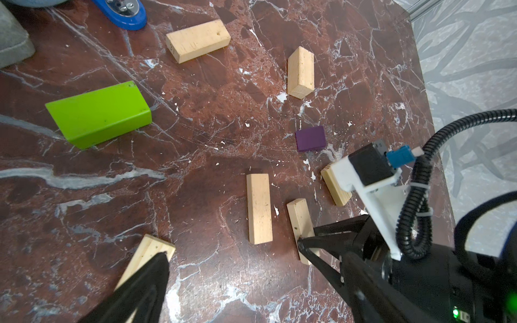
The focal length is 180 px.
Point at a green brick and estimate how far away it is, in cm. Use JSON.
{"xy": [97, 113], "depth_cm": 14.4}
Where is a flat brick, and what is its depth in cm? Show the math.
Location: (259, 208)
Edges: (247, 209), (271, 208)
Apparent span = √((271 - 247)² + (209 - 208)²) = 24 px
Physical span ≈ 2.8 cm
Depth = focal length × physical span / apparent span = 180 × 2.8 / 24 = 21.0 cm
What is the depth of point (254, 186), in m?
0.215
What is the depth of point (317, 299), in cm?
24.9
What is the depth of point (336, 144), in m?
0.320
